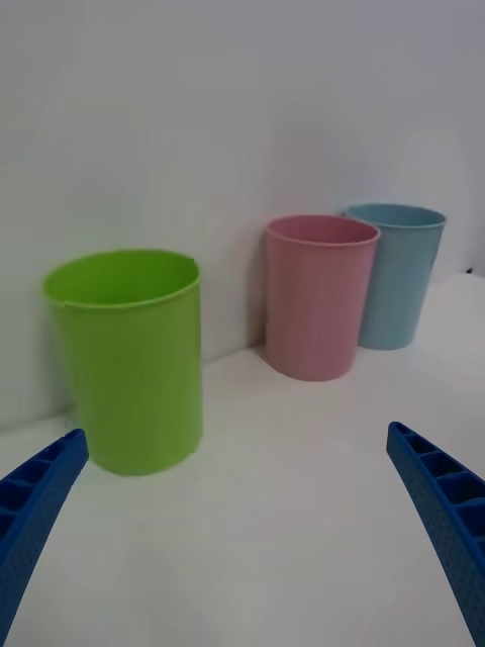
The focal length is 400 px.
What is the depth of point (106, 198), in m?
0.470
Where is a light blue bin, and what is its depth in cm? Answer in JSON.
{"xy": [397, 273], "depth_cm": 62.4}
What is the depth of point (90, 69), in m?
0.410
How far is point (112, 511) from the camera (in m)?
0.414
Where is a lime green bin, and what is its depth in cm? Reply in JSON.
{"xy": [128, 360], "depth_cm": 37.7}
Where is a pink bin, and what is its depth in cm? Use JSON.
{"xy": [319, 295], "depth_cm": 54.9}
